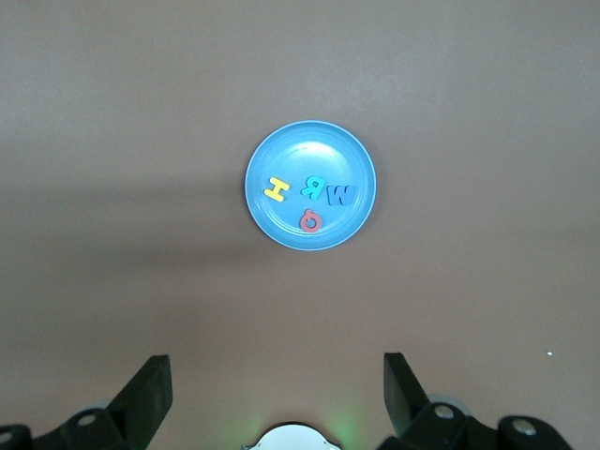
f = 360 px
### If the end effector travels 0.7 m straight along where it's pointed, does it stop short of the blue plate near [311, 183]?
no

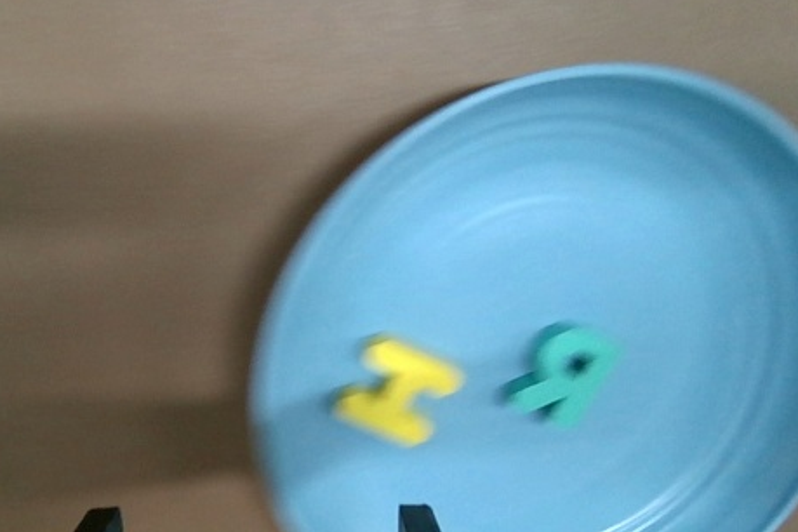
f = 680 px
### If the end effector travels 0.12 m straight along where it's pointed, does it stop short of the blue plate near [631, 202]?
no

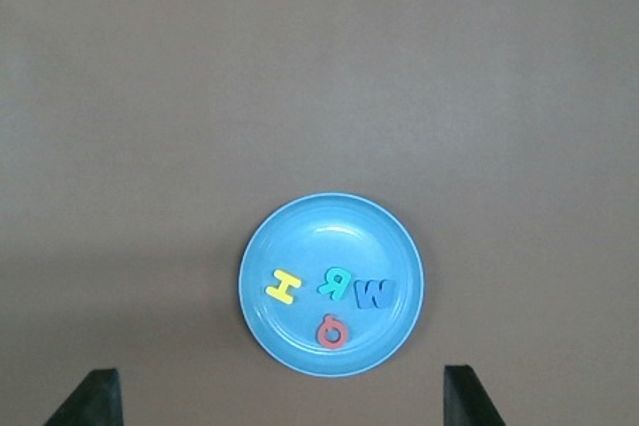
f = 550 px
### If the end effector travels 0.3 m straight along where it's pointed, does it stop short of the blue plate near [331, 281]?
yes

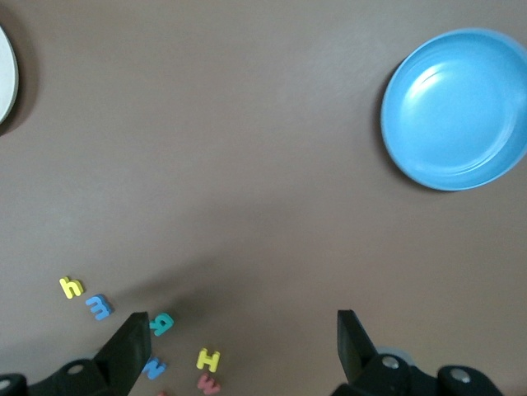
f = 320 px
### If the end effector travels 0.11 m straight along where it's pointed, does it stop short of the blue plate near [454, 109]?
yes

